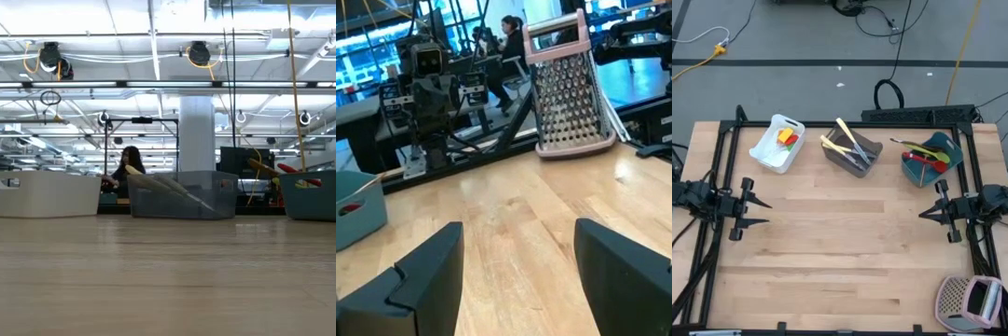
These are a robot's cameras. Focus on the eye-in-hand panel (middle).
<question>What distance separates the point at x=643, y=175 from the camera? I need it in m. Tell me briefly.</question>
<answer>I'd say 0.549 meters.</answer>
<question>What's the distance to the point at x=582, y=129 from the camera position? I need it in m. Tell me briefly.</question>
<answer>Looks like 0.675 meters.</answer>
<question>depth from camera for the point at x=397, y=144
I need it in m. Tell me briefly.</question>
<answer>About 1.046 meters from the camera.</answer>
